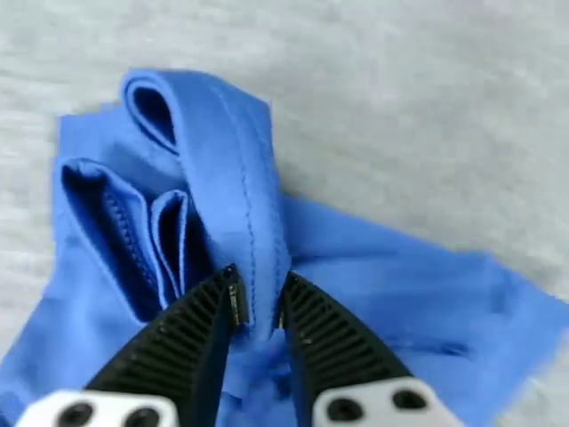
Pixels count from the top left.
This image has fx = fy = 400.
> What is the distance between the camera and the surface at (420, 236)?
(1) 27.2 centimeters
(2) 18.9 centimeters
2
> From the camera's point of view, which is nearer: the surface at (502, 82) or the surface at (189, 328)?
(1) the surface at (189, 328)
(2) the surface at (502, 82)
1
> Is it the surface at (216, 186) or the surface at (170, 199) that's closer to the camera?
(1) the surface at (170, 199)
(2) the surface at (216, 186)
2
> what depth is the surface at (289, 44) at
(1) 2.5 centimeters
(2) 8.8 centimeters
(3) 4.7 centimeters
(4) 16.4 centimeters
4
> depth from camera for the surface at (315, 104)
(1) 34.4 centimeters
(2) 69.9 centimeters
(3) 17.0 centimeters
3
